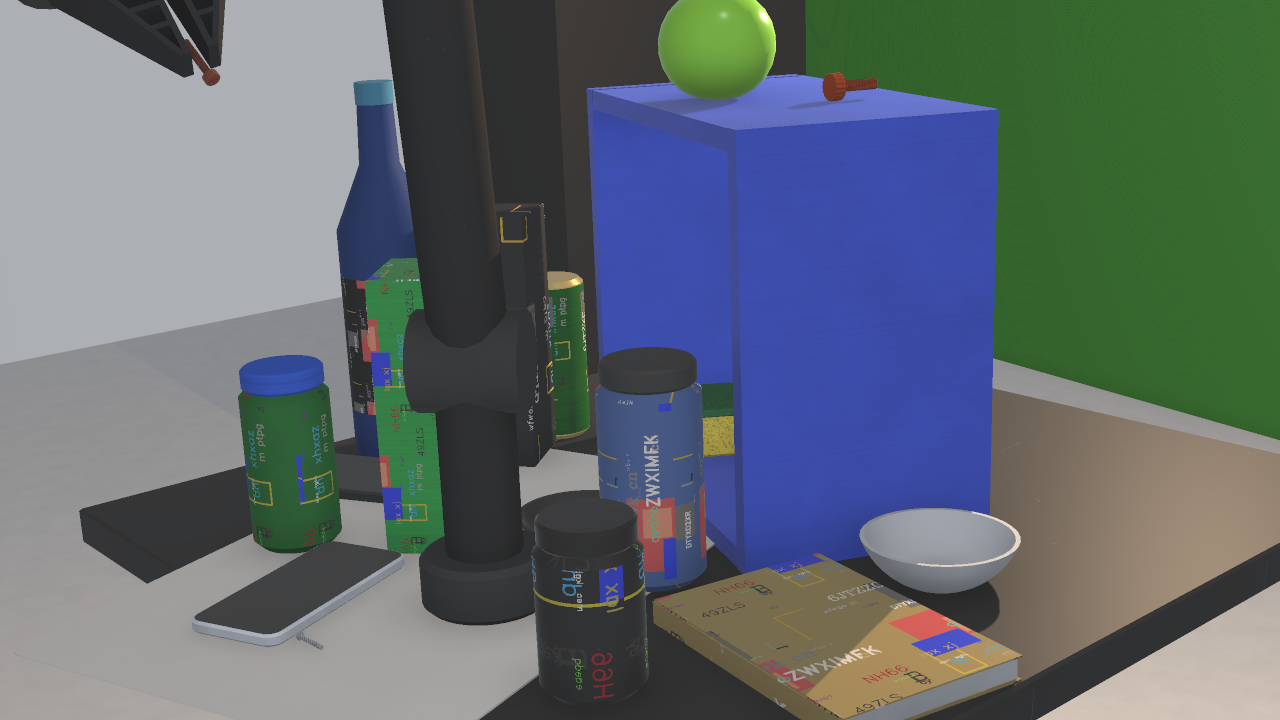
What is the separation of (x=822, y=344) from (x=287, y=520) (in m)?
0.383

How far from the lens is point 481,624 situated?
0.953 metres

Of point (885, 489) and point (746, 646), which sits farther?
point (885, 489)

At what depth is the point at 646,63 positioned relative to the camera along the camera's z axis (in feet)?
9.850

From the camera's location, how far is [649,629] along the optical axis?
0.943 meters

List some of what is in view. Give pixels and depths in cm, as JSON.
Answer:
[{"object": "bowl", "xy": [939, 547], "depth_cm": 102.8}, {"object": "bolt", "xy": [840, 86], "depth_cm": 107.0}]

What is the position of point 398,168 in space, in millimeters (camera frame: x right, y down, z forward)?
(-190, -151, 1229)

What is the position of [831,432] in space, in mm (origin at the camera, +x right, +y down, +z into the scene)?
(124, 47, 1009)

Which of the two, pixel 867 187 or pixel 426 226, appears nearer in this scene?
pixel 426 226

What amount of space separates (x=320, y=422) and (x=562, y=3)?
6.279 ft

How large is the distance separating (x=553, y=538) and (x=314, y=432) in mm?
297

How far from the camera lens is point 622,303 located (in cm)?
127.5

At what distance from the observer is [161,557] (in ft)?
3.560

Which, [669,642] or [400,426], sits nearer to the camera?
[669,642]

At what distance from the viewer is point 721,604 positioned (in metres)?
0.937

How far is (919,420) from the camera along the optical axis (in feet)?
3.372

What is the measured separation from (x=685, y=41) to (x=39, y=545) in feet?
9.877

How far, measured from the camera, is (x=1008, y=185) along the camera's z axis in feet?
15.456
